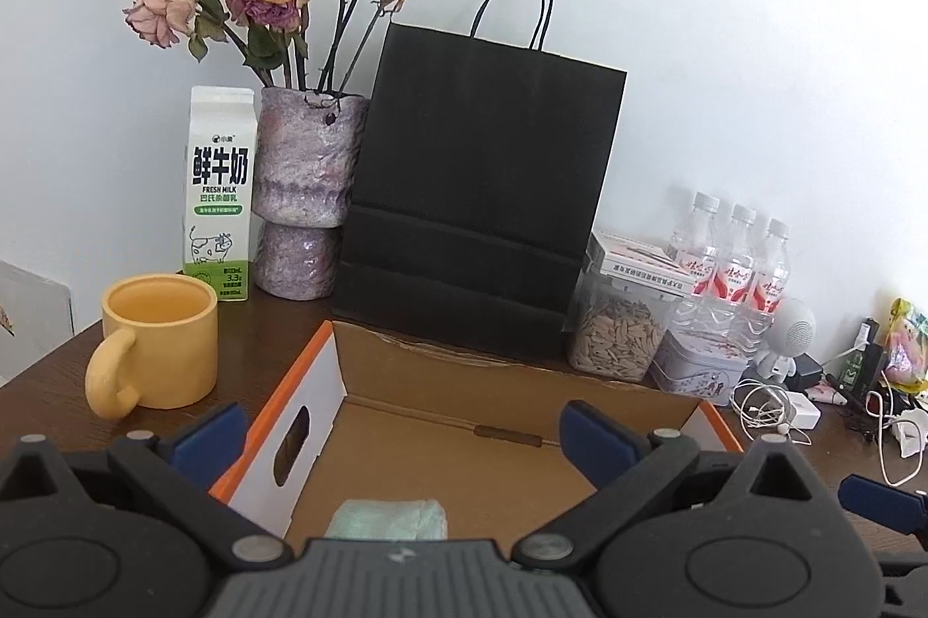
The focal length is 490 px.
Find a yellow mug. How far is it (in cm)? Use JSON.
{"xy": [155, 359], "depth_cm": 32.2}
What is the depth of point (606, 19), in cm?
50.2
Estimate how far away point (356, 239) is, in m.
0.533
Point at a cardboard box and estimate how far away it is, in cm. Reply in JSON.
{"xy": [371, 415], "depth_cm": 39.0}
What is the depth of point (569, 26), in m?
0.513
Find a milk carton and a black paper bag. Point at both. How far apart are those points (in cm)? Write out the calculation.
Milk carton: pixel (221, 148), depth ~ 46.6 cm
Black paper bag: pixel (485, 142), depth ~ 48.0 cm
Difference in the image plane ~ 26.8 cm
Depth difference = 48.0 - 46.6 = 1.4 cm
Total distance = sqrt(difference in the image plane**2 + depth difference**2) = sqrt(26.8**2 + 1.4**2) = 26.8 cm
